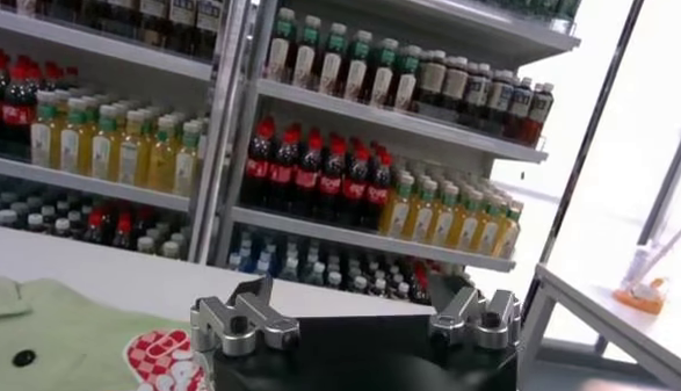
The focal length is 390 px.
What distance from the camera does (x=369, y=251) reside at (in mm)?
1409

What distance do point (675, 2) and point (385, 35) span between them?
1.398m

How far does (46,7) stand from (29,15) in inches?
1.76

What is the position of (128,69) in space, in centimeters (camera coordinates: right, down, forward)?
(-70.5, -41.9, 127.8)

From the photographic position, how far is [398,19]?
1265 millimetres

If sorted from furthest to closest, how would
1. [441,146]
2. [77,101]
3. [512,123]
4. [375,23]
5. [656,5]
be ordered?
[656,5]
[441,146]
[375,23]
[512,123]
[77,101]

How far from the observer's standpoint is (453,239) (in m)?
1.186

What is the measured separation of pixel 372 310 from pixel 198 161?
617 mm

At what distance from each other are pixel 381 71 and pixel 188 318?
0.855 m

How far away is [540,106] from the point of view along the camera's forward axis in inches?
45.17

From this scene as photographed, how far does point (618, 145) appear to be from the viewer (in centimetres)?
183.9

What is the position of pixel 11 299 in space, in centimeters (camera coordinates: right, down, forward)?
(-29.2, 9.3, 34.0)

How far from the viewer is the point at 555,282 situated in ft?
3.215

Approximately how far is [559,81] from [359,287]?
125.6cm

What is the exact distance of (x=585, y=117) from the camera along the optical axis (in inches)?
66.64

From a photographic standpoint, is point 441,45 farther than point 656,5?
No

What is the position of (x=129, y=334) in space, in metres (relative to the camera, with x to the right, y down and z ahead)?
(-0.195, 0.129, 0.353)

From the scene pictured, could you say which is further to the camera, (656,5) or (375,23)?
(656,5)

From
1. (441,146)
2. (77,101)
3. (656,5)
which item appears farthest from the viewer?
(656,5)

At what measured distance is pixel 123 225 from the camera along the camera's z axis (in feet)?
3.532

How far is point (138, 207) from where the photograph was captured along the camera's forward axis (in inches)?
48.03

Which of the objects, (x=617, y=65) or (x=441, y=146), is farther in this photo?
(x=441, y=146)

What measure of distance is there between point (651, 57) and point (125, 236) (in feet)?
7.416
